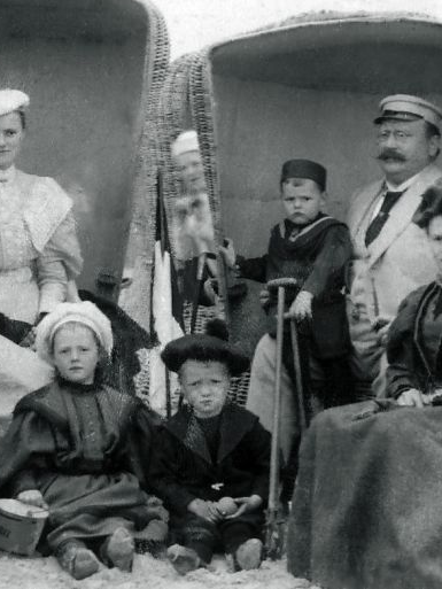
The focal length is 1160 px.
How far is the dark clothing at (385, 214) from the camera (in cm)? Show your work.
Edge pixels: (398, 191), (365, 245)
Real span ≈ 26.5 cm
Span in pixels = √((398 − 365)² + (245 − 191)²) = 63 px
Distance = focal length × real span ÷ span in pixels = 1160 × 26.5 ÷ 63 = 487.9 cm
